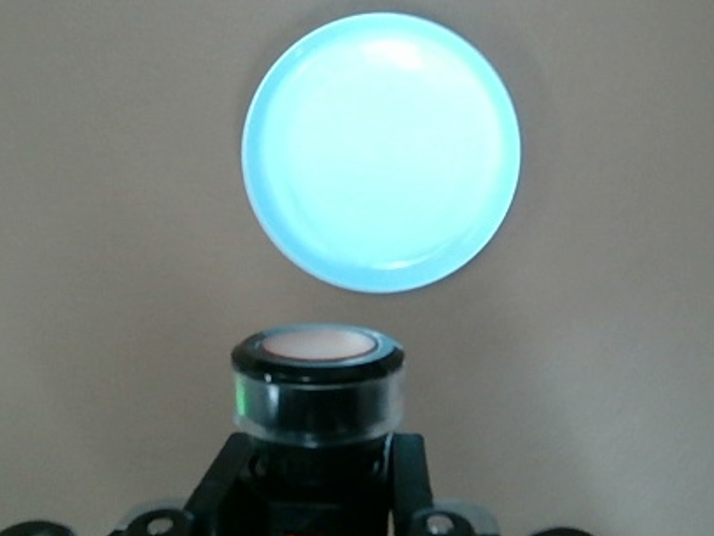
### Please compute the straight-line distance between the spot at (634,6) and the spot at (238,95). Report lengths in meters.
Around 0.273 m, point to point.

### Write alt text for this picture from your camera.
A black gripper holding a small round container near a light blue plate on a plain surface.

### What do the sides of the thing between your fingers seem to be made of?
They look like clear plastic or glass.

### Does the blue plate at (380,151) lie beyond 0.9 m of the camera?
No

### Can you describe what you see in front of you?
A round, light blue plate lies on a plain greyish-brown surface. Nearer to me, black gripper fingers are around a short cylindrical object with clear sides and a black rim around a pale pinkish top.

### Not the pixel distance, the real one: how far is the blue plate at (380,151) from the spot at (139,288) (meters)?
It comes to 0.204 m.

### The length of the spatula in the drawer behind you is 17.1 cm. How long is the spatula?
17.1 cm

